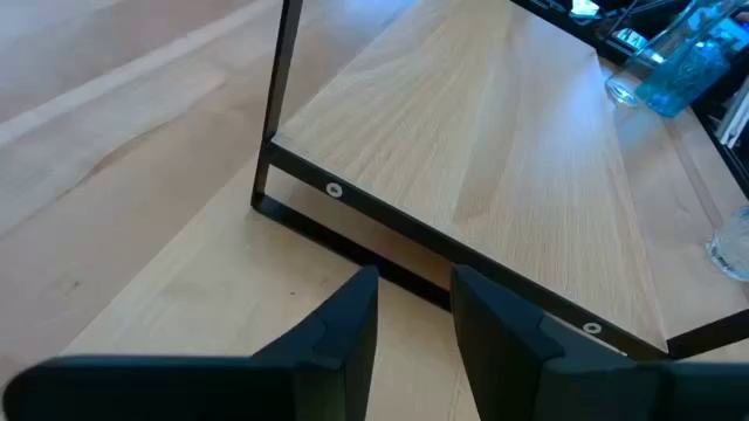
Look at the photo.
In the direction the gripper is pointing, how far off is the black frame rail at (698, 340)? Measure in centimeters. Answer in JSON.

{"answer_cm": 3.3}

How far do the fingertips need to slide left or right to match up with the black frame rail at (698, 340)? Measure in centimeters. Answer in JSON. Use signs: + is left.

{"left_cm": -12.3}

